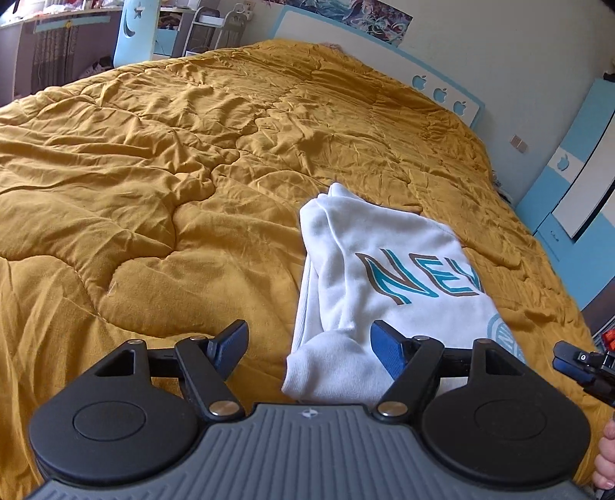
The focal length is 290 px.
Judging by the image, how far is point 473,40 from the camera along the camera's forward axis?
1324 mm

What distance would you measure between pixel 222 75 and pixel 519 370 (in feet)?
3.24

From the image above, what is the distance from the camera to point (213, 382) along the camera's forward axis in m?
0.07

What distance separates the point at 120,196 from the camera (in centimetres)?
21.0

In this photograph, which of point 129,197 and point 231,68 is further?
point 231,68

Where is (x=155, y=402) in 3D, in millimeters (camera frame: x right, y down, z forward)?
(-38, 36, 57)

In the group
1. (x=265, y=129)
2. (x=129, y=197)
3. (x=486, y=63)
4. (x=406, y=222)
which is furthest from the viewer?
(x=486, y=63)

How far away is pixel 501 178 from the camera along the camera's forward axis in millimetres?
1927

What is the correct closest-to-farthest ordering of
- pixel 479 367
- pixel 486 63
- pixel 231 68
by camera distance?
1. pixel 479 367
2. pixel 231 68
3. pixel 486 63

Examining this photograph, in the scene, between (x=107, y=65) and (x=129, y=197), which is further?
(x=107, y=65)

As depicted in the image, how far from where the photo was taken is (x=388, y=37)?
4.785 ft

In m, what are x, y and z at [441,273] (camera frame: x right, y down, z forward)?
(0.151, 0.019, 0.306)

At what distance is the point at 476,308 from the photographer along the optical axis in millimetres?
243

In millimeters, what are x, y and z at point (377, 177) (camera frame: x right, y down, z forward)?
(133, -155, 536)

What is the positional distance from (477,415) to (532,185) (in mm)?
2727

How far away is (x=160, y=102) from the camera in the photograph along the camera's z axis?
408 millimetres

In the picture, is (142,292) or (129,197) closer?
(142,292)

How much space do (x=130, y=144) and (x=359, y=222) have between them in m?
0.31

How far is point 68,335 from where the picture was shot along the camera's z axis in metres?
0.10

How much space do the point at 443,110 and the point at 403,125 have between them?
0.49m

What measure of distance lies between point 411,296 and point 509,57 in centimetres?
229.2

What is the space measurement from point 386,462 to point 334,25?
2.09 meters

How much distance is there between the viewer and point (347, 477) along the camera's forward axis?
0.04 metres
